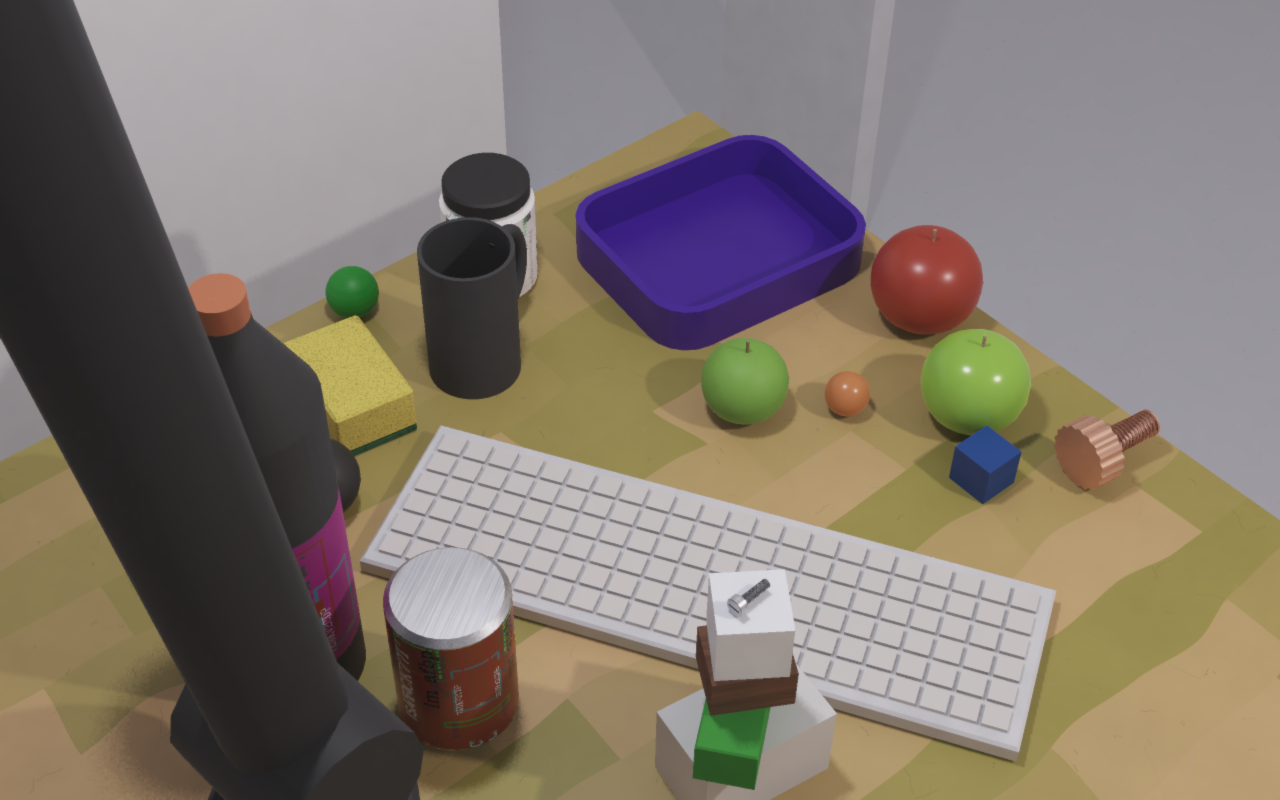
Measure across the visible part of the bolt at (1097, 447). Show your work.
Actual size ≈ 7.5 cm
Edge pixels: (1061, 466), (1157, 418)
Apparent size = √((1157 - 1061)² + (466 - 418)²) = 107 px
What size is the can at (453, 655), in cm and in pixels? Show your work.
Actual size ≈ 12.5 cm
Edge pixels: (441, 548), (464, 749)
Apparent size = √((464 - 441)² + (749 - 548)²) = 202 px
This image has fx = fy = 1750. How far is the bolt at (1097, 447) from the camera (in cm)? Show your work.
Distance from the camera = focal length · actual size / apparent size = 1750 · 7.5 / 107 = 122.7 cm
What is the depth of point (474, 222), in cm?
122.9
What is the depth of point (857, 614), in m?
1.115
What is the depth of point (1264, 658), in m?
1.112
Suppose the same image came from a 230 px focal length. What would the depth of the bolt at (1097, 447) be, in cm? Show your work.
Distance from the camera = focal length · actual size / apparent size = 230 · 7.5 / 107 = 16.1 cm
